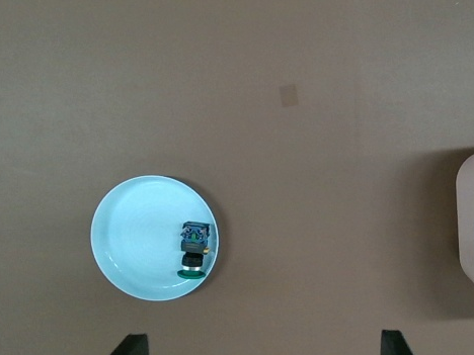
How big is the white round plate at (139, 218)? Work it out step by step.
Real span ≈ 18.6 cm
Edges: (91, 238), (218, 238)
Span in the image = 218 - 91 = 127 px
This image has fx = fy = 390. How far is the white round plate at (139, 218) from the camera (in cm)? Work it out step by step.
Distance = focal length · real span / span in the image = 390 · 18.6 / 127 = 57.1 cm
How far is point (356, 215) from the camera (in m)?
0.574
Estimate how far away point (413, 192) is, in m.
0.569
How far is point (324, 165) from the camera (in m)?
0.567
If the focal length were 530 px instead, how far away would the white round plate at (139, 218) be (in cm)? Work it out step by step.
Distance = focal length · real span / span in the image = 530 · 18.6 / 127 = 77.6 cm
